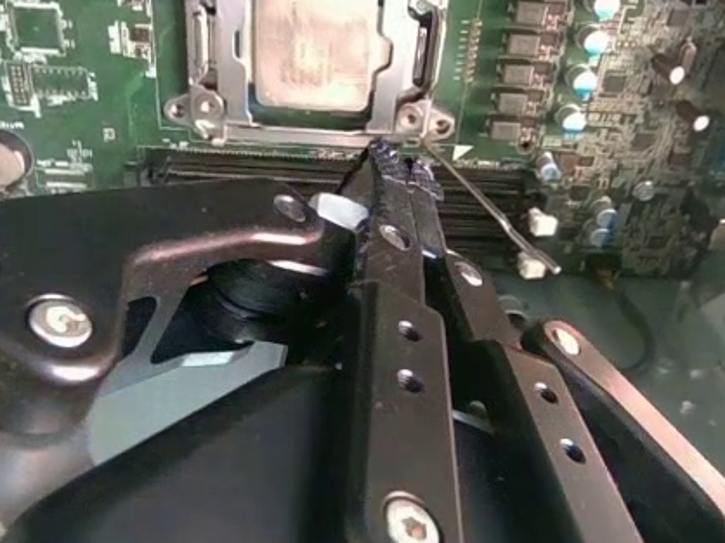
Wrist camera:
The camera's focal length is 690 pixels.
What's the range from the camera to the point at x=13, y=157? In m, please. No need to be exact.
Maybe 0.24 metres.

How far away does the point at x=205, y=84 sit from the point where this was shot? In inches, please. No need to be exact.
That's 9 inches.

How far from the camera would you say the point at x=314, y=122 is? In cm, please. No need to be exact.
About 24 centimetres from the camera.

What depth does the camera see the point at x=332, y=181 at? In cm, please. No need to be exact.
The camera is 26 centimetres from the point at x=332, y=181.

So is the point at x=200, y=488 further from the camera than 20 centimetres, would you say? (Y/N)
N

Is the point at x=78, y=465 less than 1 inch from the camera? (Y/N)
N

